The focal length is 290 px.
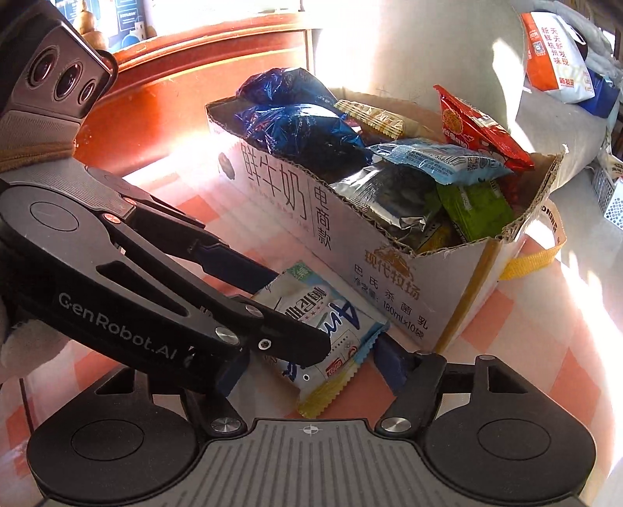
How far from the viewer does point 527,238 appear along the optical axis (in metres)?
0.209

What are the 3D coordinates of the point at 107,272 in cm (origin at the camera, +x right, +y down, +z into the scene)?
(-5.3, 0.0, 6.2)

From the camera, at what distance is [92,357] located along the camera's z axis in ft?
0.513

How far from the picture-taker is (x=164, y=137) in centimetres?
33.8

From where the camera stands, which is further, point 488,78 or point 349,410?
point 488,78

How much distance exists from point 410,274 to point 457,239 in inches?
2.70

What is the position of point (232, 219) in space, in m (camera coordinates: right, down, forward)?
(-0.069, -0.043, 0.241)

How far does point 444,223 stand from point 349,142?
0.088 meters

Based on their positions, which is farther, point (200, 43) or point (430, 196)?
point (200, 43)

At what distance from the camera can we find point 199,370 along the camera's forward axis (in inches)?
2.74

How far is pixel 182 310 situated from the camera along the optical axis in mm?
71

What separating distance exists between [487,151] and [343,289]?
0.143 m

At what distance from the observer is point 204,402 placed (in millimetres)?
68

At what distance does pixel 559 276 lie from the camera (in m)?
0.183

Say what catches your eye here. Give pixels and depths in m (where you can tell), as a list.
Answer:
- packet (323, 324)
- yellow strap (534, 261): 0.130 m
- box (331, 218): 0.159 m
- red wooden cabinet (187, 90): 0.310 m

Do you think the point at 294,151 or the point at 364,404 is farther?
the point at 294,151

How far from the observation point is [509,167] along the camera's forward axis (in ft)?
0.504

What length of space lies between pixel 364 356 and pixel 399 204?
0.286 feet
